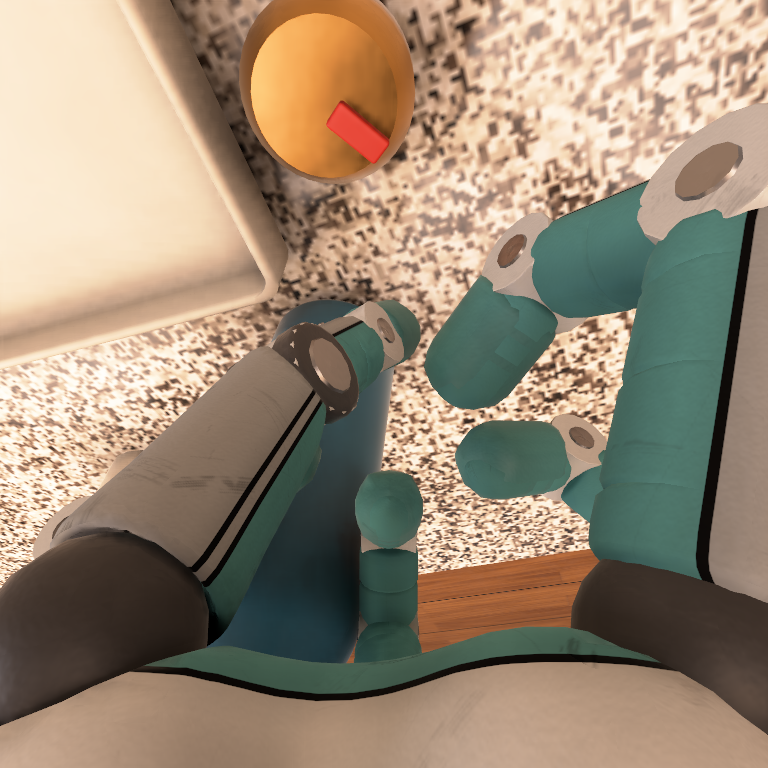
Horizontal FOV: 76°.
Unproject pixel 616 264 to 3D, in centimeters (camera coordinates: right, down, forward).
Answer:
(3.2, -1.6, 6.7)

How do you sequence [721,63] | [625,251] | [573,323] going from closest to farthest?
[625,251]
[573,323]
[721,63]

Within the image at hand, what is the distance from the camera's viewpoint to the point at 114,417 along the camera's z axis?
29.0 centimetres

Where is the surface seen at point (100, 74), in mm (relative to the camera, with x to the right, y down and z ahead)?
(-95, -103, 165)

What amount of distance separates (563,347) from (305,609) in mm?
178

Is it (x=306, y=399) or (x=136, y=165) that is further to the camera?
(x=136, y=165)

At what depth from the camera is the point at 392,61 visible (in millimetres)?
134

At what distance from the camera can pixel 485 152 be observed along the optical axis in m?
0.184

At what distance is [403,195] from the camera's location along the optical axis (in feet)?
0.642

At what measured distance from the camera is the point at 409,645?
13.5 cm

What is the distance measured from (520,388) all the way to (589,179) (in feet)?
0.368

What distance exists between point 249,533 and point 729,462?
0.154ft

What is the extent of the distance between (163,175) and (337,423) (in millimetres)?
116

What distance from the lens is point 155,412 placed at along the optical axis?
286 millimetres

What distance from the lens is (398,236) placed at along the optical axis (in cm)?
20.8

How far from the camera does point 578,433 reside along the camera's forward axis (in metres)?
0.122

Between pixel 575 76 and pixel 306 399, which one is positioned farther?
pixel 575 76

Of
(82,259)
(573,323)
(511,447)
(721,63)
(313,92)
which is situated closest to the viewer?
(573,323)

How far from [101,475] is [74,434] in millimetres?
42

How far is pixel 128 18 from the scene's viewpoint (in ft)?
0.439

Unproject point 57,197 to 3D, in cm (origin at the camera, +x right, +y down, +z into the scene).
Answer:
(-12.9, -7.3, 19.4)

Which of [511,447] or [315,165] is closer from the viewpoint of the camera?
[511,447]

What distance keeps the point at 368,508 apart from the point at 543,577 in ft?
8.541
